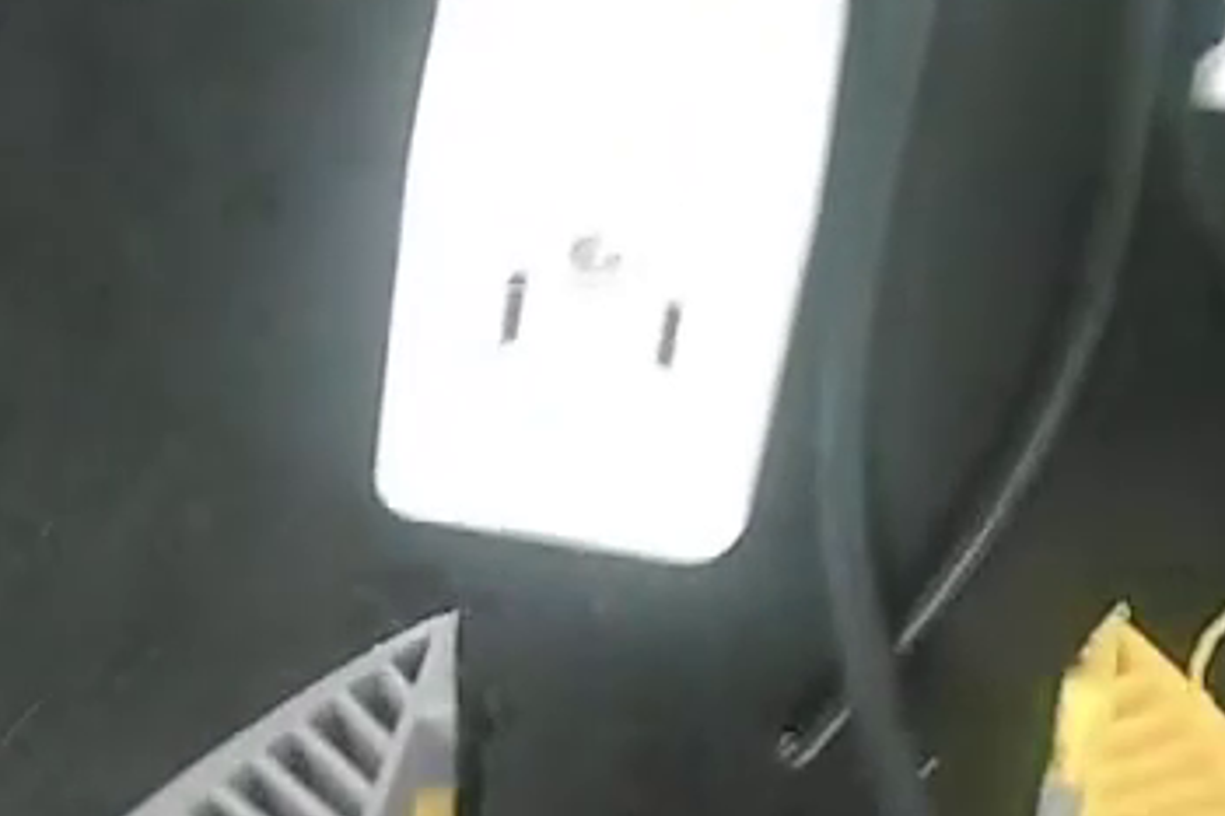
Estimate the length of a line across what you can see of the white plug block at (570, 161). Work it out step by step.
Physical size ≈ 2.8 cm
Edges: (414, 133), (816, 206)
Size in the image = √((816 - 414)² + (206 - 133)²) = 409 px
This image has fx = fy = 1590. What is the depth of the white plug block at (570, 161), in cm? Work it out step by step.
Depth = focal length · physical size / size in the image = 1590 · 2.8 / 409 = 10.9 cm
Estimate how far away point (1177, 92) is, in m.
0.128
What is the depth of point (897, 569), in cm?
14.5
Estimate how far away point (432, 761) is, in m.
0.112
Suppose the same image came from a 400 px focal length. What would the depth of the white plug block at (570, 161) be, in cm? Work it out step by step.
Depth = focal length · physical size / size in the image = 400 · 2.8 / 409 = 2.7 cm
